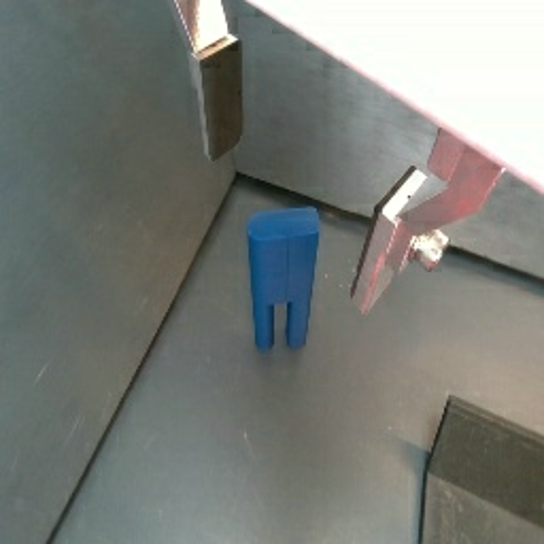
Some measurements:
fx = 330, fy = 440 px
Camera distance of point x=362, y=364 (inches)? 9.9 in.
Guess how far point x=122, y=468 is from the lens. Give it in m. 0.223 m.
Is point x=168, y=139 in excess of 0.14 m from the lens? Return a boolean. True
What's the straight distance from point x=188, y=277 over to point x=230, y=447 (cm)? 11.6 cm.
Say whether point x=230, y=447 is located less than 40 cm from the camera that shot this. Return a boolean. True
